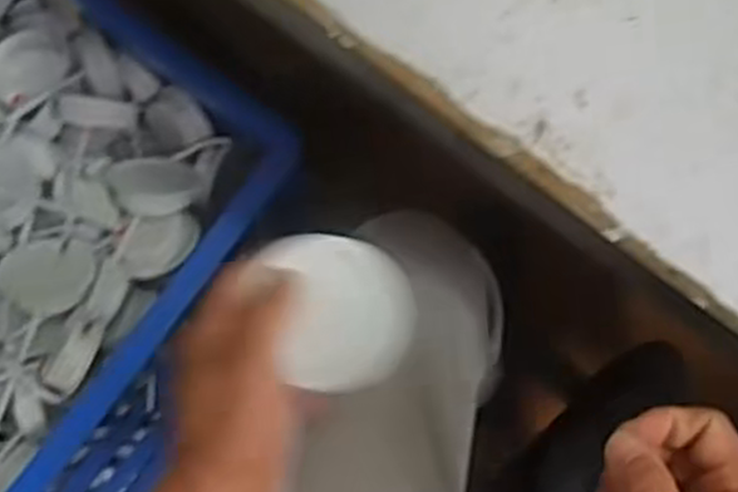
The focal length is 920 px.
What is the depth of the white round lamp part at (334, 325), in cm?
43.0
